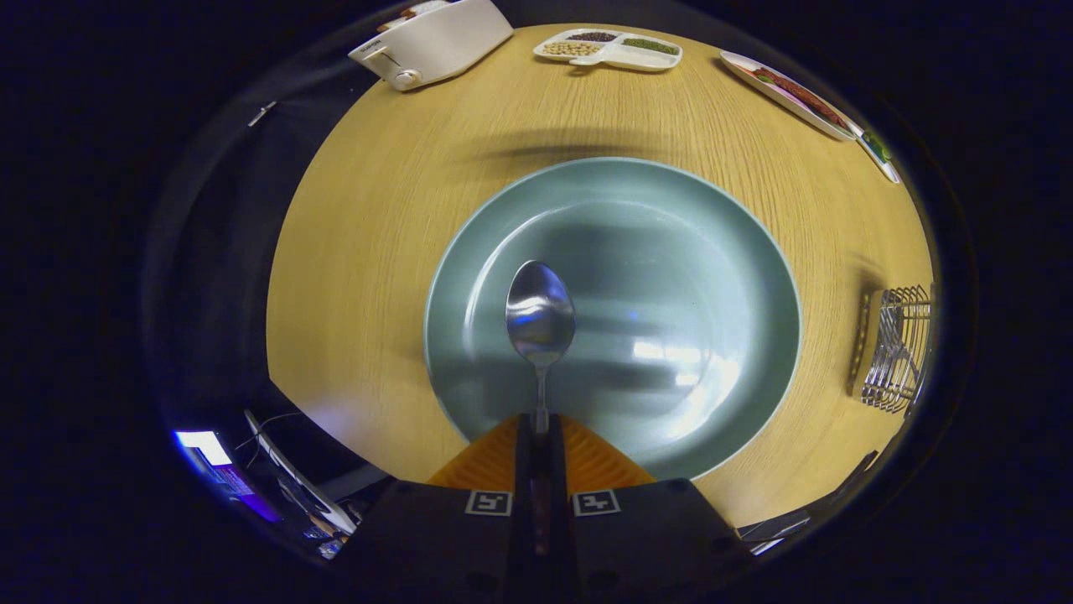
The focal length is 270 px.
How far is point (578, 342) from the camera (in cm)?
15.8
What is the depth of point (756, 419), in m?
0.11
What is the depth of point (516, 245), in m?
0.16
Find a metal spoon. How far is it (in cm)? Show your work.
Location: (541, 325)
Edge pixels: (518, 352), (573, 336)
Span in pixels = sqrt((573 - 518)^2 + (352 - 336)^2) = 57 px
Actual span ≈ 3.2 cm
Distance = focal length * actual span / span in pixels = 270 * 3.2 / 57 = 15.2 cm
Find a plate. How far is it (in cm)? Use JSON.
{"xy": [672, 374], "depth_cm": 14.3}
